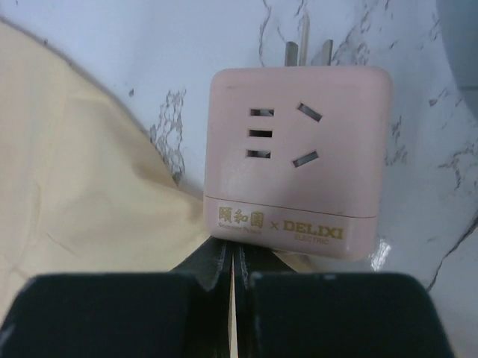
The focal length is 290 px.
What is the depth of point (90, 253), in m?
0.196
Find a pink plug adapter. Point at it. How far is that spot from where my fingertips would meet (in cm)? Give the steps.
Where the fingertips would meet: pixel (233, 220), depth ≈ 14.9 cm
Pink plug adapter: pixel (295, 156), depth ≈ 8.6 cm
Ahead = object depth − fingertip depth = 8.6 − 14.9 = -6.3 cm
Right of the fingertips ≈ 1.9 cm
Down from the fingertips ≈ -2.7 cm
Straight-line distance = √(ahead² + right² + down²) = √((-6.3)² + 1.9² + (-2.7)²) = 7.1 cm
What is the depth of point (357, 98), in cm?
7.8
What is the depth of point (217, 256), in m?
0.092
